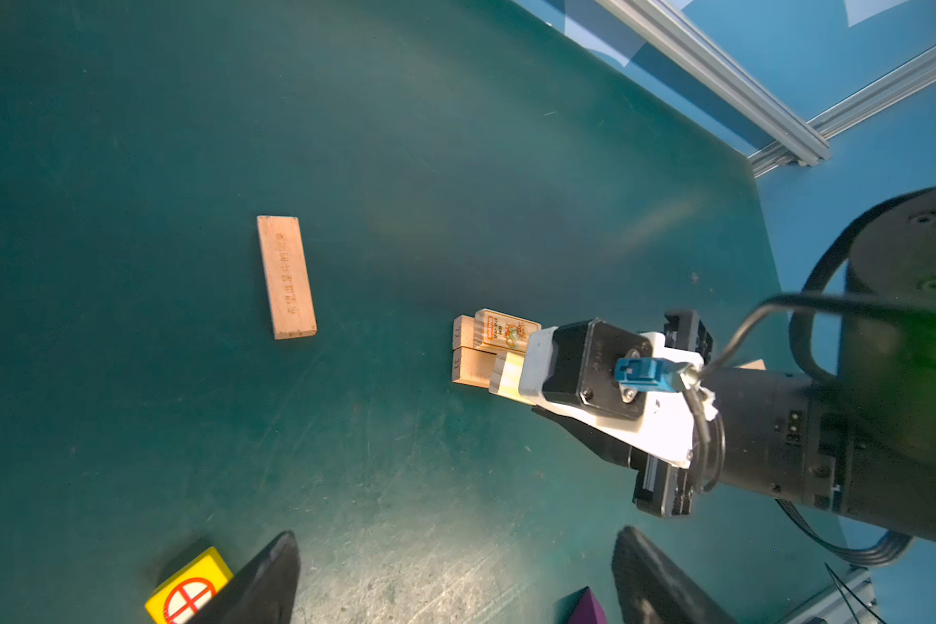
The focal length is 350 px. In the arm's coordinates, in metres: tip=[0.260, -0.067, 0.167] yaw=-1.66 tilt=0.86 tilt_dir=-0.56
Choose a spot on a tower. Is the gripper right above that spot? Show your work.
Tower: pixel (474, 349)
Going straight down, the gripper lands at: (339, 494)
Offset right in the image ≈ 0.095 m
Offset up in the image ≈ 0.099 m
Image right, in the arm's axes = (cos(yaw), sin(yaw)) = (cos(-1.66), sin(-1.66)) = (-0.089, -0.996)
Image up, in the arm's axes = (-sin(yaw), cos(yaw)) = (0.996, -0.089)
Move = offset right · image right + offset up · image up = 0.095 · (-0.089, -0.996) + 0.099 · (0.996, -0.089) = (0.090, -0.103) m
New position = tip + move = (0.260, -0.067) + (0.090, -0.103) = (0.350, -0.170) m
Length of the move = √(0.090² + (-0.103)²) = 0.137 m
Lined up (within 0.02 m)? 0.137 ≥ 0.02, so no
